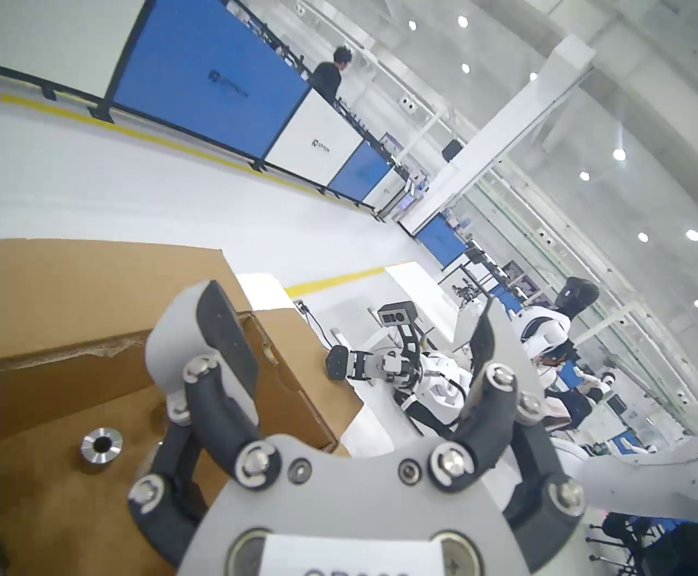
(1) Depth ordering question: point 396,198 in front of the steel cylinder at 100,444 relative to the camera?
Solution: nope
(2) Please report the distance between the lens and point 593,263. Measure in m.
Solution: The camera is 7.463 m from point 593,263.
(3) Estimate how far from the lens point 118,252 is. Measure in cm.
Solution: The camera is 29.4 cm from point 118,252.
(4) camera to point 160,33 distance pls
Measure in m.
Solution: The depth is 1.530 m.
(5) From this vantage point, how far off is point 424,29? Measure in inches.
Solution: Looks like 253.2 in.
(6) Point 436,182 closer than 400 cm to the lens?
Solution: nope
